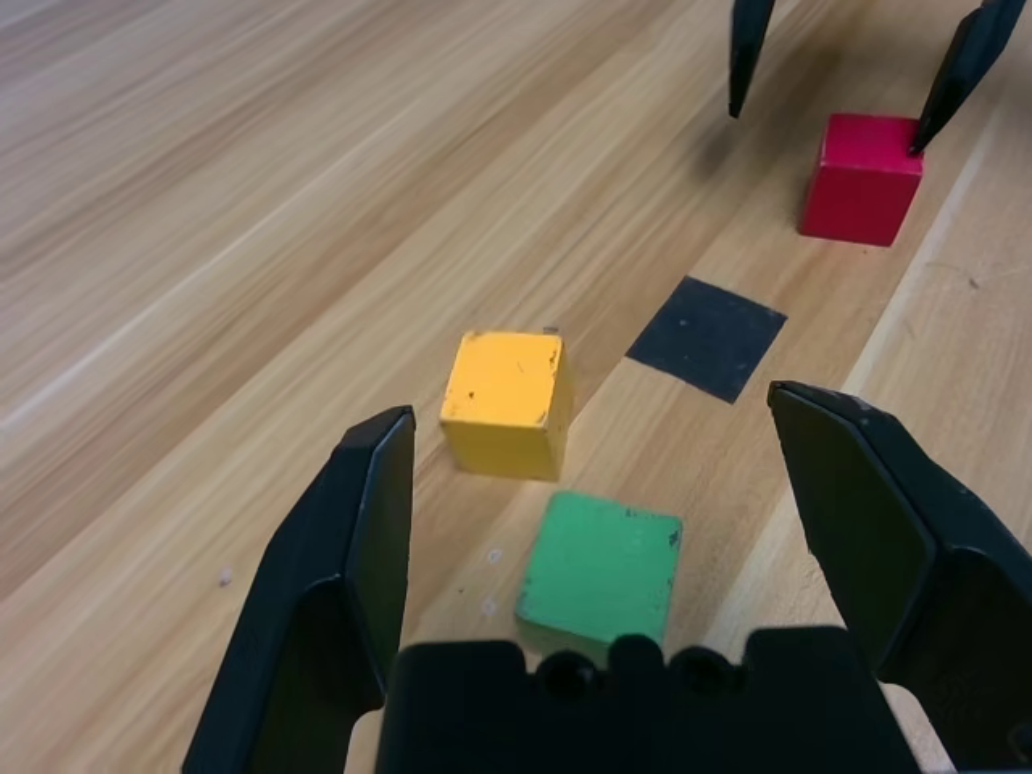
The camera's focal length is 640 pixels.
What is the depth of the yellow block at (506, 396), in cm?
23.2
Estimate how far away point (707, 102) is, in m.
0.358
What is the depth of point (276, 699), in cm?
6.4
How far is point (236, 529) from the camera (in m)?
0.232
